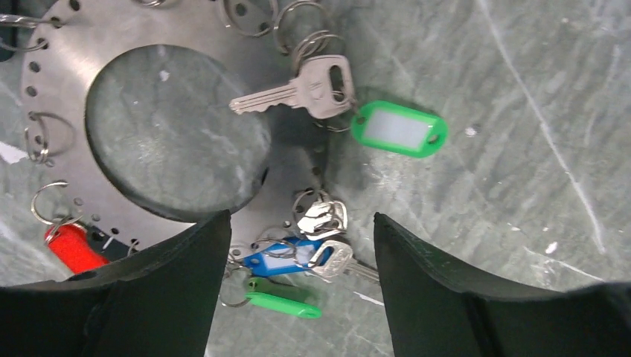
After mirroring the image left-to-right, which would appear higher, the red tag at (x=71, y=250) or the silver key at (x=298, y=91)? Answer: The silver key.
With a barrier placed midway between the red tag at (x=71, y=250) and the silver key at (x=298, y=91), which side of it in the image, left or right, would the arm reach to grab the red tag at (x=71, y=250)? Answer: Left.
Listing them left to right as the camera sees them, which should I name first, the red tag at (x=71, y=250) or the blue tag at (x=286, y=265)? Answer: The red tag.
